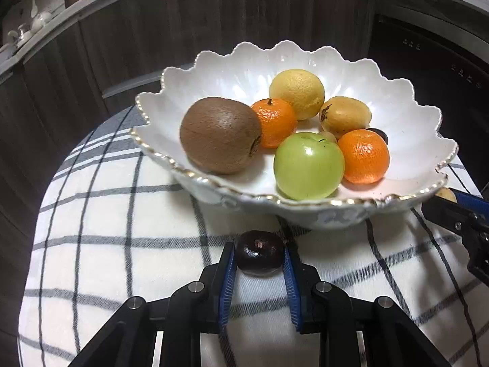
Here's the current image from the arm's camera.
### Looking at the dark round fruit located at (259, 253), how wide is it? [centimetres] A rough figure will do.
3 centimetres

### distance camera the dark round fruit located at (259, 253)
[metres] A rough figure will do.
0.11 metres

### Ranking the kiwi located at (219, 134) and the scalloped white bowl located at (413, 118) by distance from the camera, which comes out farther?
the scalloped white bowl

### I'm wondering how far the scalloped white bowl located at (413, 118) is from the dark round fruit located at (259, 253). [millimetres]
206 millimetres

